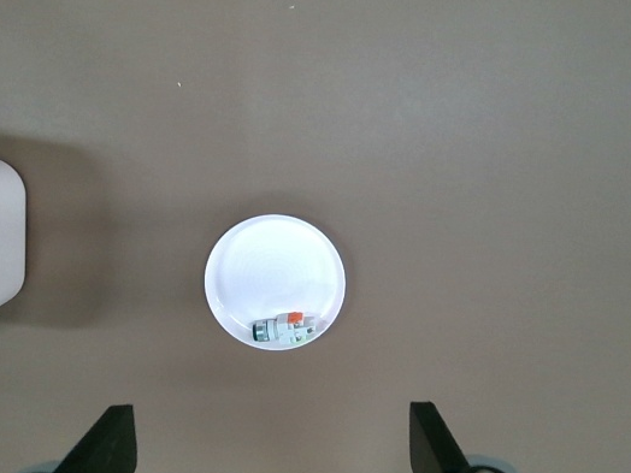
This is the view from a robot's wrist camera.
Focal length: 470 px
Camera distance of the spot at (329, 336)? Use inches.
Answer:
25.2
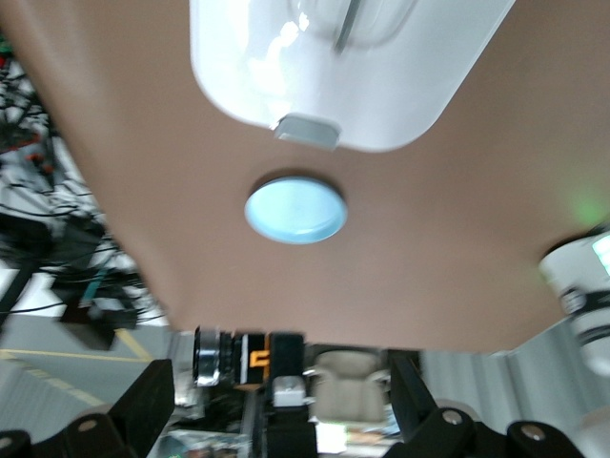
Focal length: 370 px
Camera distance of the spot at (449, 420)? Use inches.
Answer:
4.0
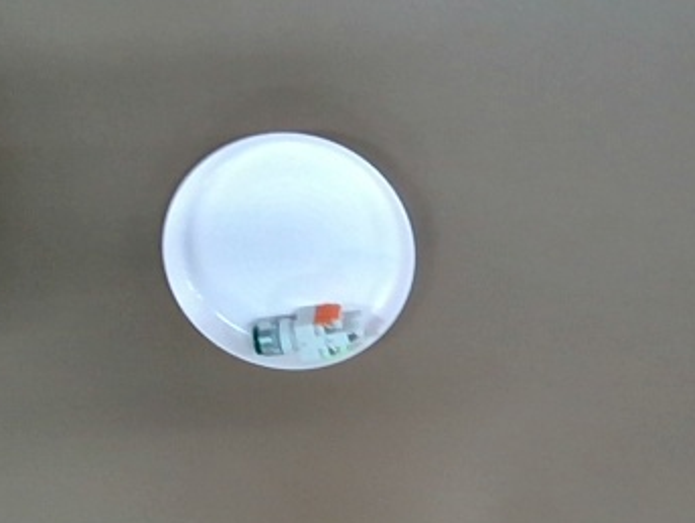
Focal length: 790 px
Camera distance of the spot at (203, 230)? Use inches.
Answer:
23.5
